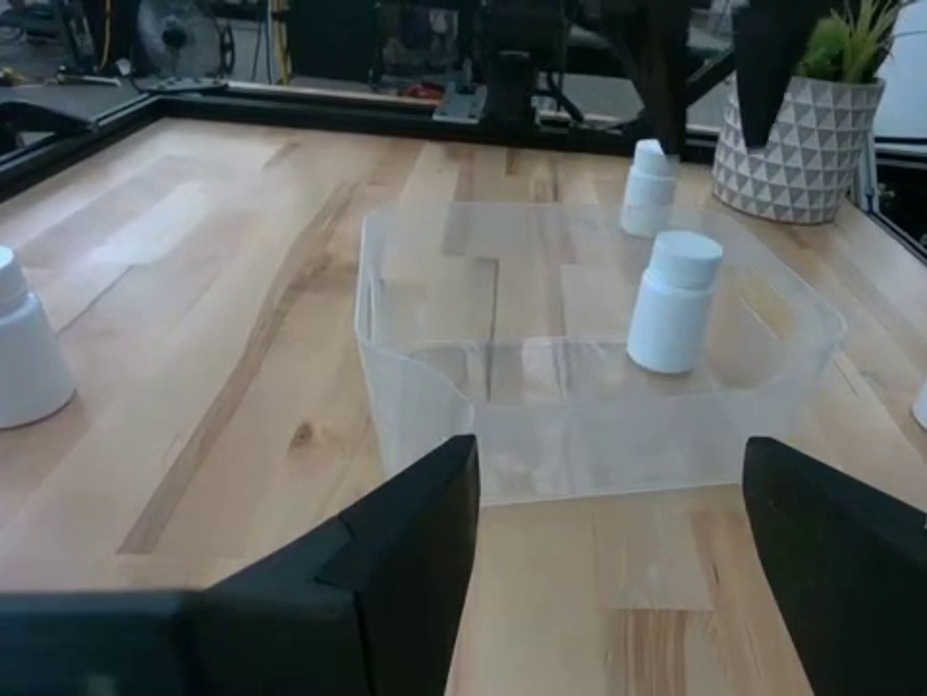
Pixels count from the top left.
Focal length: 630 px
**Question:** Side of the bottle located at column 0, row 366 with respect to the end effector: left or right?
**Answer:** left

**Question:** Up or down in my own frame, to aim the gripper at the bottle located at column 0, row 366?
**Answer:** down

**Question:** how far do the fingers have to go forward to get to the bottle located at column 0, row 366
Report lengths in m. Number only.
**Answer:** 0.14

